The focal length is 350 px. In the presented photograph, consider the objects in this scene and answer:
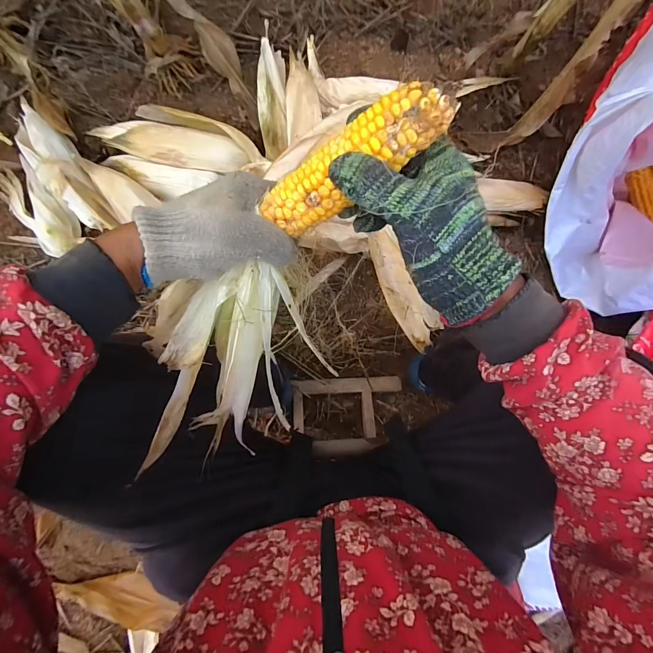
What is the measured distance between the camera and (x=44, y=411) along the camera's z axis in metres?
0.219

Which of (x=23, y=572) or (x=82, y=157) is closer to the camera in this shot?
(x=23, y=572)

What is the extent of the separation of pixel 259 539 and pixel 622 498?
0.271 m

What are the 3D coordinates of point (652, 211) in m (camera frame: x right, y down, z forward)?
(0.634, -0.224, 0.683)

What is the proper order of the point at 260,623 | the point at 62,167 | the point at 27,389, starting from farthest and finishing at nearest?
the point at 62,167 > the point at 260,623 > the point at 27,389

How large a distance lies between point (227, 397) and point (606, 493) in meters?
0.274

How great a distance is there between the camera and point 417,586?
0.253 m

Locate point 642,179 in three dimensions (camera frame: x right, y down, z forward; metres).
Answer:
(0.619, -0.287, 0.687)

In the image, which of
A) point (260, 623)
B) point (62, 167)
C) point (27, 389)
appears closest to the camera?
point (27, 389)

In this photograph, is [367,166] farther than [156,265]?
No

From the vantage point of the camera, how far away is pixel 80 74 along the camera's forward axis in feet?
2.130

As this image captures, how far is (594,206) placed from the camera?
1.938 ft

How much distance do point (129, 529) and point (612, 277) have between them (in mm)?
791

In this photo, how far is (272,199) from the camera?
0.839 feet

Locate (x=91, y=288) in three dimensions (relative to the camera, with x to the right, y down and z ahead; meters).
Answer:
(-0.151, -0.025, 0.226)

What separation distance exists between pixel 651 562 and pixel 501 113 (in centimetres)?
71.1

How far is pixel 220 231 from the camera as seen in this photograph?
9.21 inches

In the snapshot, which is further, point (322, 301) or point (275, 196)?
point (322, 301)

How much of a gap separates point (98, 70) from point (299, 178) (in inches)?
27.55

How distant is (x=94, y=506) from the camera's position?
0.299 metres

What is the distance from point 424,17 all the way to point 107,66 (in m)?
0.592

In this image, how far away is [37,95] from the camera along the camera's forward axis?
0.589 meters

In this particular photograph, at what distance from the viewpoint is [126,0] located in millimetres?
484
